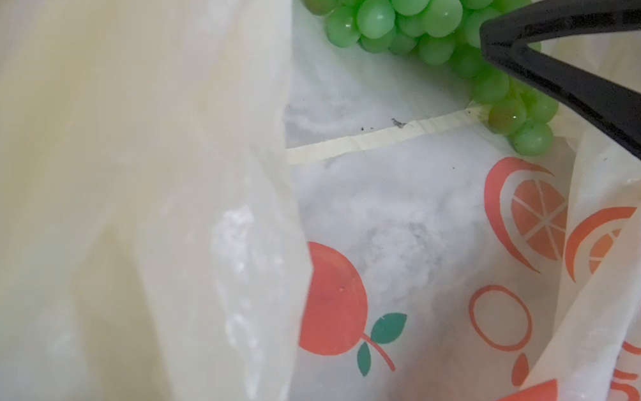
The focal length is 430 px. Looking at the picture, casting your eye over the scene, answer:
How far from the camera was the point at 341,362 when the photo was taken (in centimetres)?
16.4

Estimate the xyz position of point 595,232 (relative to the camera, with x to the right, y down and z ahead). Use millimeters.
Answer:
(117, 13, 206)

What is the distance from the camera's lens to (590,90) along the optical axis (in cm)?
15.2

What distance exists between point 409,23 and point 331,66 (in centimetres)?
4.0

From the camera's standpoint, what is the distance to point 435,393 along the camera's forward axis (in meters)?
0.174

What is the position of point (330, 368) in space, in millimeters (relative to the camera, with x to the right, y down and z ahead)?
(2, 59, 161)

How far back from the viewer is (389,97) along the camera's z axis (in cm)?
22.9

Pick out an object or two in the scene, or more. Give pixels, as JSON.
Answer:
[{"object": "bag", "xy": [53, 147]}]

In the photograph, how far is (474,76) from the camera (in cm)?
24.4

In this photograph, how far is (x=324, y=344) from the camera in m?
0.164

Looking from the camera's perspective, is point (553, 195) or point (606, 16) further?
point (553, 195)

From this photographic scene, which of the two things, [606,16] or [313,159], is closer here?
[606,16]

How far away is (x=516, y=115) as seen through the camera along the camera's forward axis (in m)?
0.237

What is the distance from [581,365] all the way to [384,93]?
137 mm

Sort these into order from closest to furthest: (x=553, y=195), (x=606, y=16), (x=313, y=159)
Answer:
(x=606, y=16), (x=313, y=159), (x=553, y=195)

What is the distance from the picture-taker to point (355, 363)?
16.6 centimetres

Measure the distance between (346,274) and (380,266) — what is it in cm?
1.7

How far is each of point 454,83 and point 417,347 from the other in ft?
0.468
